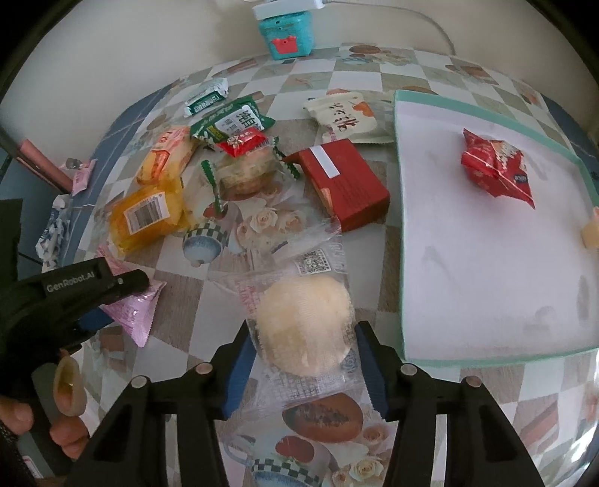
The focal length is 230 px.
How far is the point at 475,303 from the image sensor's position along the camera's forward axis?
0.125m

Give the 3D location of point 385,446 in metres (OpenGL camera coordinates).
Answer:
(0.054, -0.121, -0.111)

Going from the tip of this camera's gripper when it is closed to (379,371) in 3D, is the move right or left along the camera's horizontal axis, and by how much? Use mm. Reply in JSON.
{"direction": "right", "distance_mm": 27}

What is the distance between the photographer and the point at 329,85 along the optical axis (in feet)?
0.742

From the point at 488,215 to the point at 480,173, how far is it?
0.037 meters

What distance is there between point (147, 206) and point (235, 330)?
13.4cm

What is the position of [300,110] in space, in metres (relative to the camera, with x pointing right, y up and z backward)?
(-0.003, 0.173, -0.217)

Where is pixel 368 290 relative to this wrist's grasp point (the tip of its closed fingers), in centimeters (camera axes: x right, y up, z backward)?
(4.2, 1.9, -1.8)

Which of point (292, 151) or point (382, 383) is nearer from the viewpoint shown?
point (382, 383)

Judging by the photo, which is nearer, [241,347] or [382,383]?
[382,383]

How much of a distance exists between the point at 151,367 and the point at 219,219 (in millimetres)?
150

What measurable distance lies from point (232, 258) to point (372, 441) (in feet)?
0.557

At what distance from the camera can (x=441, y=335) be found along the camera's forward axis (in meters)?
0.125

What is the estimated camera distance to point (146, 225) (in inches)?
6.72

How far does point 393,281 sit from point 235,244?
12.2 cm

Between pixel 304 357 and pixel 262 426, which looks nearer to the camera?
pixel 304 357

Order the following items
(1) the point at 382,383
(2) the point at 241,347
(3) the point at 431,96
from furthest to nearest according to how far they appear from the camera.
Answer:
1. (3) the point at 431,96
2. (2) the point at 241,347
3. (1) the point at 382,383

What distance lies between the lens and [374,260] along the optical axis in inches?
6.00

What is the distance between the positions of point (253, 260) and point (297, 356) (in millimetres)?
87

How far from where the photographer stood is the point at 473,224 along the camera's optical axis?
0.140 metres

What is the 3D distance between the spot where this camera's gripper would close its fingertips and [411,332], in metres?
0.068

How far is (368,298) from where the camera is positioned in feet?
0.479

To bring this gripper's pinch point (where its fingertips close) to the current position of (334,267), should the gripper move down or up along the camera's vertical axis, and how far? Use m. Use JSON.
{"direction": "up", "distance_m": 0.035}

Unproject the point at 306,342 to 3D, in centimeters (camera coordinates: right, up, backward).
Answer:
(0.2, -3.8, -10.7)

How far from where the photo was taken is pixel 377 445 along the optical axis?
0.368 feet

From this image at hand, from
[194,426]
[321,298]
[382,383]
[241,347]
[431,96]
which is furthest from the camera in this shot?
[431,96]

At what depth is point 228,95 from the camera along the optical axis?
0.268m
